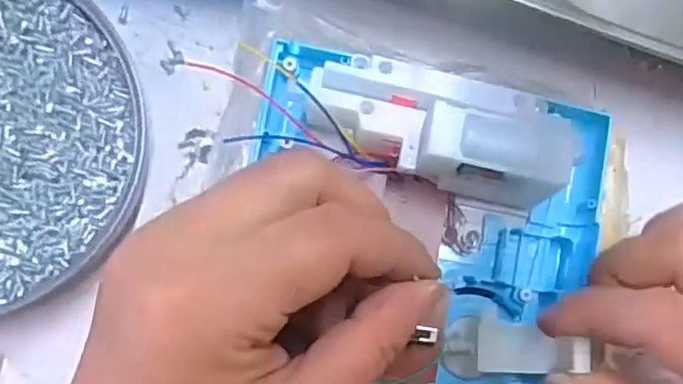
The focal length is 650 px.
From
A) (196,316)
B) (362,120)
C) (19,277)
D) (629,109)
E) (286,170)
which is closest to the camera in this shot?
(196,316)

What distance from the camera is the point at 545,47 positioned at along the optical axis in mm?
297

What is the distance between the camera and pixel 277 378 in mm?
183

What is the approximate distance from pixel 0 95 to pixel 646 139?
267 millimetres

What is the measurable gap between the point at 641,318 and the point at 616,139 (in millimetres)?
99

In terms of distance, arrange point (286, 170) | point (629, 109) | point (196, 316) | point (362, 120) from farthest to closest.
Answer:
point (629, 109) → point (362, 120) → point (286, 170) → point (196, 316)

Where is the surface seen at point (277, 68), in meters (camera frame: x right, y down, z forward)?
(-0.021, -0.044, 0.246)

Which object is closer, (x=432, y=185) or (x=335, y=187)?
(x=335, y=187)

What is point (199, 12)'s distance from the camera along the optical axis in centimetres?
29.2

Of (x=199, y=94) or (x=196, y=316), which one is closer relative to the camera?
(x=196, y=316)

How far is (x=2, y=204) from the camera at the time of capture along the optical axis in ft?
0.882

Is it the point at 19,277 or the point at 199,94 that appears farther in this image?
the point at 199,94

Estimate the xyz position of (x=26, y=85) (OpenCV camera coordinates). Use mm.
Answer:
(-116, -39, 274)

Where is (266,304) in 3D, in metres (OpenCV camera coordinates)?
(-0.018, 0.028, 0.166)

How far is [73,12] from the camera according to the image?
10.69 inches

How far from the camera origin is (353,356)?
0.187 meters

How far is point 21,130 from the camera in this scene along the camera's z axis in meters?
0.272

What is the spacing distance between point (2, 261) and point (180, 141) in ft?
0.254

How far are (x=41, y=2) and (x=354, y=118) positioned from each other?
13.4 centimetres

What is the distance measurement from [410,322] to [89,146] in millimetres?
147

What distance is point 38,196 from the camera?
267 mm

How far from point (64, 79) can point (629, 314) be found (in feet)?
0.728

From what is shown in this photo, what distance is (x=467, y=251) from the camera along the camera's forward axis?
0.247m
